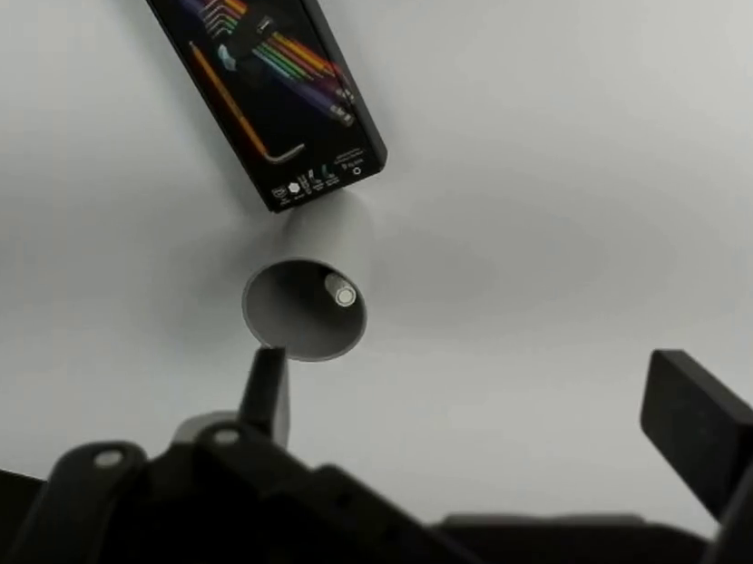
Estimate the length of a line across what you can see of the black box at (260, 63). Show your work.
Actual size ≈ 9.9 cm
Opposite edges: (203, 97), (327, 25)
Apparent size = √((327 - 203)² + (97 - 25)²) = 143 px
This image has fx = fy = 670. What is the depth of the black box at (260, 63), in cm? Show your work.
Distance = focal length · actual size / apparent size = 670 · 9.9 / 143 = 46.4 cm
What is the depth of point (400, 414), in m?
0.650
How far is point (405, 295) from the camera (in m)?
0.575
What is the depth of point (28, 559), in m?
0.087
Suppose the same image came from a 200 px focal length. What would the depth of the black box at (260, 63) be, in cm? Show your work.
Distance = focal length · actual size / apparent size = 200 · 9.9 / 143 = 13.8 cm
